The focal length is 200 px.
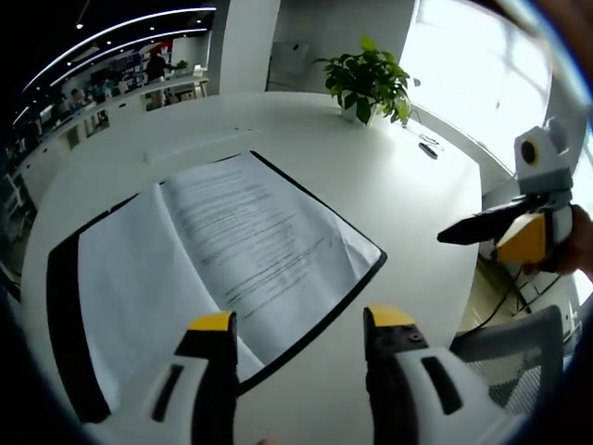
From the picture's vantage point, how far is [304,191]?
1.006 feet

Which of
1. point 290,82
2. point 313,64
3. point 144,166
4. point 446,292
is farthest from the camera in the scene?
point 290,82

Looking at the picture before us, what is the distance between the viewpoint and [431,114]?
150.0 cm

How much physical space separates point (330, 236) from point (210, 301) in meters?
0.152

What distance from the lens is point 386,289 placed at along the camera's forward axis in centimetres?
20.6

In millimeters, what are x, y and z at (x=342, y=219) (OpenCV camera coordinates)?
(62, -5, 277)

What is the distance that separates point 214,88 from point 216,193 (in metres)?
2.823

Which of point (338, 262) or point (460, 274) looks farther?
point (460, 274)

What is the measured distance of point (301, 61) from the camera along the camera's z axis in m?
2.281

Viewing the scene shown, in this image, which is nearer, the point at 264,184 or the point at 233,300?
the point at 233,300

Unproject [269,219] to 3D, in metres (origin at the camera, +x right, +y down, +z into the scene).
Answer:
(-0.037, -0.005, 0.241)

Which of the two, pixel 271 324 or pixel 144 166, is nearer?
pixel 271 324

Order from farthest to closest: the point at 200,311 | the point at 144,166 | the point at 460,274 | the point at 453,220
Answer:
1. the point at 453,220
2. the point at 144,166
3. the point at 460,274
4. the point at 200,311

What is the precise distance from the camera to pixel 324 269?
0.664ft

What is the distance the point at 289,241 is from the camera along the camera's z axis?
8.72 inches

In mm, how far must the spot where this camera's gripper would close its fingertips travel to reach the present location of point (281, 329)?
56

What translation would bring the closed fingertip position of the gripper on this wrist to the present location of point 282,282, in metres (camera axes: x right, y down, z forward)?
(-0.020, 0.000, 0.070)

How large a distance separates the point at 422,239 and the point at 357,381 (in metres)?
0.242

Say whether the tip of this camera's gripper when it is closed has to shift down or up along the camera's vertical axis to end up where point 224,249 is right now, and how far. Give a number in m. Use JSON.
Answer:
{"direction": "up", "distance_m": 0.030}

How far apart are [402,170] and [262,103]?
60.9 centimetres

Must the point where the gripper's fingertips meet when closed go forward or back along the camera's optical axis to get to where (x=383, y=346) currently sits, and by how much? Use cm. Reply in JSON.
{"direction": "back", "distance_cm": 4.7}

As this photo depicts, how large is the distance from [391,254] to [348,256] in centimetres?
7.5

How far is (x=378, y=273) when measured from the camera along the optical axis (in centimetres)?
22.1

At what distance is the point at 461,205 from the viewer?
0.406 metres

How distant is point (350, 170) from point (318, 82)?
108.89 inches

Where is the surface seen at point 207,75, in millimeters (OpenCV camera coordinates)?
(-1389, -2216, 2075)

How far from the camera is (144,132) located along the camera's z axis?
425 mm
